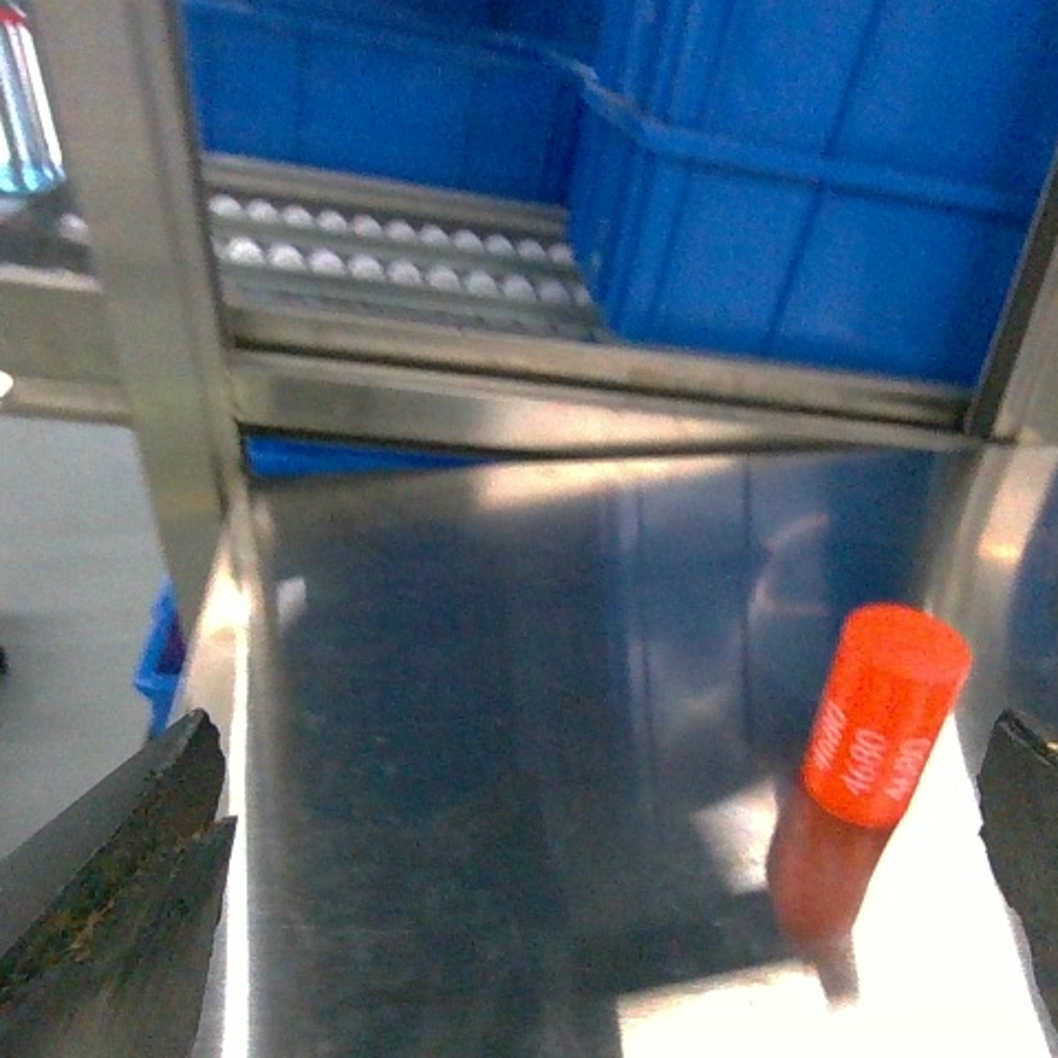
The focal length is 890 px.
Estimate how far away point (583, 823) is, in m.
0.37
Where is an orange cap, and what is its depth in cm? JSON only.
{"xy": [895, 682], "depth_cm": 32.9}
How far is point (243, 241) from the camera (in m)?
0.83
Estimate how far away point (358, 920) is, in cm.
32.5
